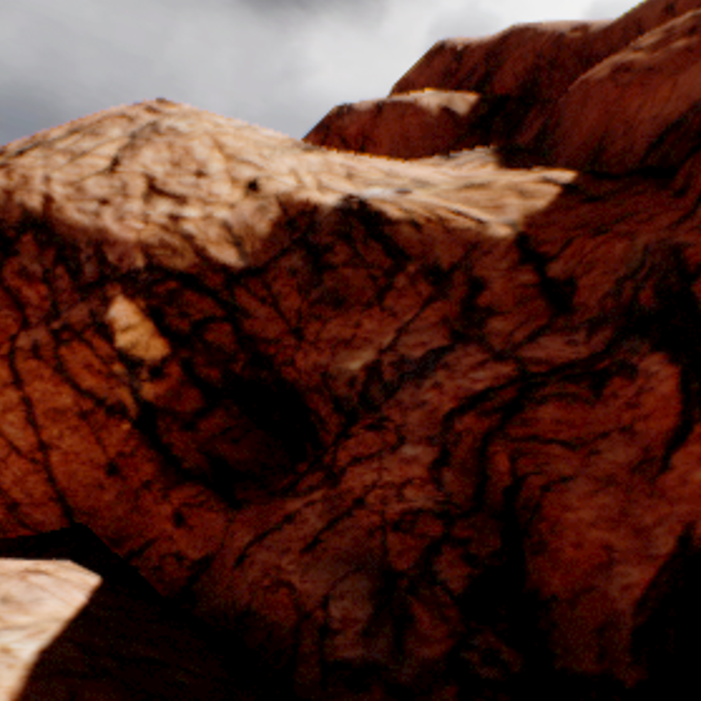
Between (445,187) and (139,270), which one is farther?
(445,187)

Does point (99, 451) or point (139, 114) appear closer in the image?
point (99, 451)

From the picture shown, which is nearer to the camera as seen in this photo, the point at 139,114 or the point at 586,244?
the point at 586,244

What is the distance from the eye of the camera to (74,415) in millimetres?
9963

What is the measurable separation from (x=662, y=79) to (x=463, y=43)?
1408 cm

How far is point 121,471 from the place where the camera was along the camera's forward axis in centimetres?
995

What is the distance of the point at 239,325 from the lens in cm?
1044

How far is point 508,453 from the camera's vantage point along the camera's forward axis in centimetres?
828

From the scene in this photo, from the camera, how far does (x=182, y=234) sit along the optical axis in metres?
10.6

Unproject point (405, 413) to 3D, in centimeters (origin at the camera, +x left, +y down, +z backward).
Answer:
(-59, 74, -905)

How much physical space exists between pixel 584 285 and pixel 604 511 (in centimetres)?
265

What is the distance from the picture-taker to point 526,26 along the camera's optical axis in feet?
79.5

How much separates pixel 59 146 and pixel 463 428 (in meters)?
7.65

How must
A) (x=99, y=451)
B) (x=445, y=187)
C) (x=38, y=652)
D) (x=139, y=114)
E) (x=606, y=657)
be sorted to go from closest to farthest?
(x=38, y=652)
(x=606, y=657)
(x=99, y=451)
(x=445, y=187)
(x=139, y=114)

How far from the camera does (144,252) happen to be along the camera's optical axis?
1039 centimetres

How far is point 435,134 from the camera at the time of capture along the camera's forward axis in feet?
72.2

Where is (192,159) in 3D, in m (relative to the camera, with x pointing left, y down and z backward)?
(2.28, -2.59, -12.01)

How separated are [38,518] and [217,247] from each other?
4215mm

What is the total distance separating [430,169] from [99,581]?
356 inches

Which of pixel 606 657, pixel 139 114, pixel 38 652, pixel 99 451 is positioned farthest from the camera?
pixel 139 114

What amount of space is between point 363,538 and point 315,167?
5.93 m

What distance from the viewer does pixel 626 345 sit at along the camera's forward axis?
8312mm

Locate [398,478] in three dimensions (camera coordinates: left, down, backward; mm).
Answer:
(-498, 1409, -8621)
